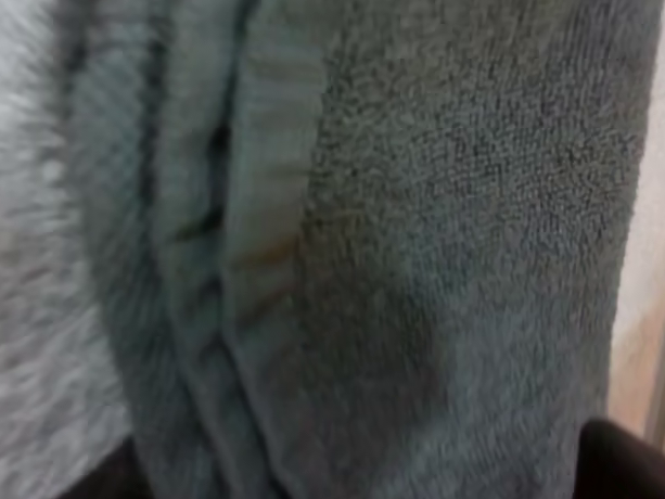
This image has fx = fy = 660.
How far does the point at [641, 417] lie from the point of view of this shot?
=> 15.0 in
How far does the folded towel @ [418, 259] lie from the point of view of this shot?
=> 4.5 in
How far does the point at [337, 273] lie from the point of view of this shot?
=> 4.2 in
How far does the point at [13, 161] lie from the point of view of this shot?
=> 3.2 in
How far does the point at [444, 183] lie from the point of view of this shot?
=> 4.6 in
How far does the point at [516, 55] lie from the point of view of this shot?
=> 4.7 in
